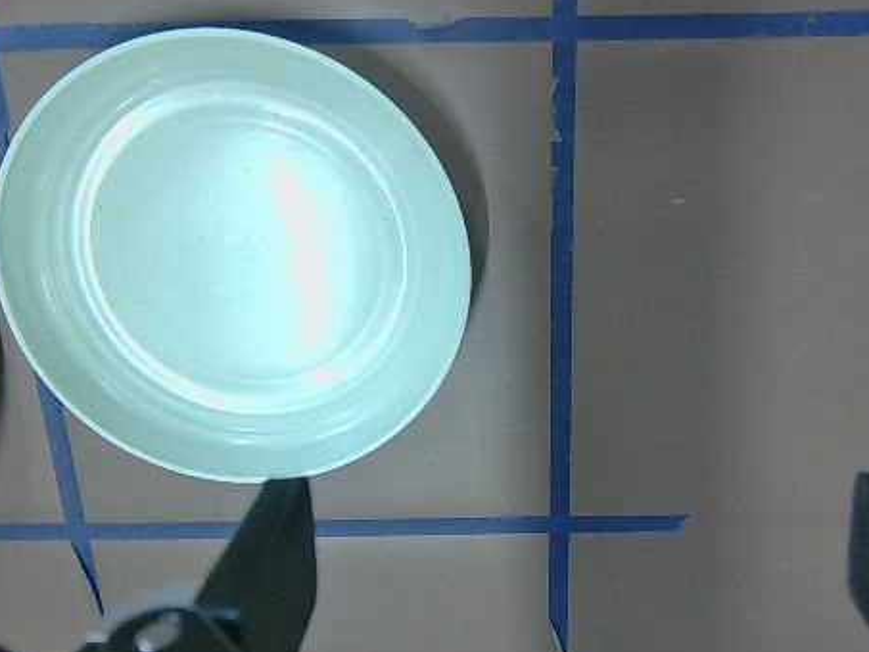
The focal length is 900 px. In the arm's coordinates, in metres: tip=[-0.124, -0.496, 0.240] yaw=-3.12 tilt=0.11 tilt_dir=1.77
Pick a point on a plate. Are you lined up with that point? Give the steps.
Plate: pixel (229, 252)
Going straight down, the gripper lands at: (542, 198)
Gap right in the picture ≈ -0.135 m
Gap up in the picture ≈ -0.019 m
Picture right, in the arm's axes = (cos(yaw), sin(yaw)) = (cos(-3.12), sin(-3.12)) = (-1.000, -0.022)
Picture up, in the arm's axes = (-sin(yaw), cos(yaw)) = (0.022, -1.000)
Move = gap right * picture right + gap up * picture up = -0.135 * (-1.000, -0.022) + (-0.019) * (0.022, -1.000) = (0.135, 0.022) m
Target = tip + move = (-0.124, -0.496) + (0.135, 0.022) = (0.011, -0.474) m
Length of the move = sqrt(0.135^2 + 0.022^2) = 0.137 m
Lined up (within 0.02 m)? 0.137 >= 0.02, so no
